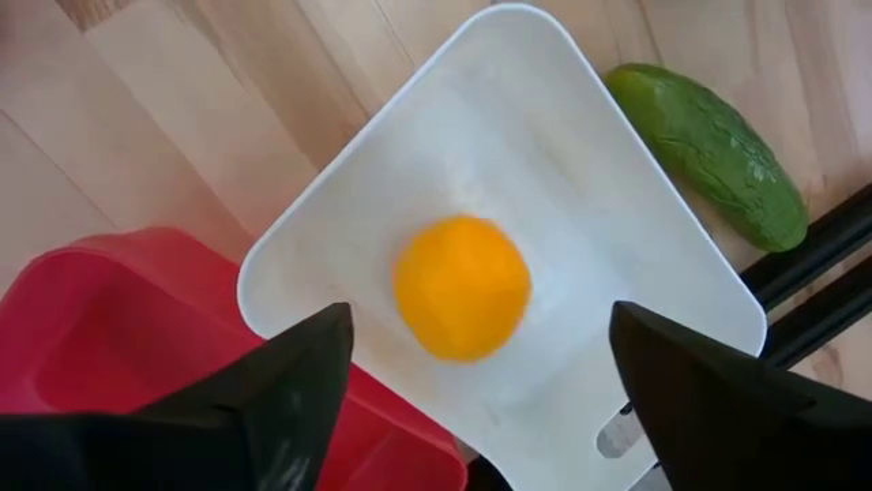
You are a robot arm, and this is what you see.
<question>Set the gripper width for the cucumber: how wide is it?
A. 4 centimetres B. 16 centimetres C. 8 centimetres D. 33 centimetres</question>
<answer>A</answer>
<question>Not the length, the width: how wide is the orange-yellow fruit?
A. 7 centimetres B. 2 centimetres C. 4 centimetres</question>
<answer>A</answer>
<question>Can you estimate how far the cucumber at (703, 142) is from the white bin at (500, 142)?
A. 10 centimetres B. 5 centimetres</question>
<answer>A</answer>
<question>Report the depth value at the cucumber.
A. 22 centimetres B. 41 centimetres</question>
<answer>A</answer>
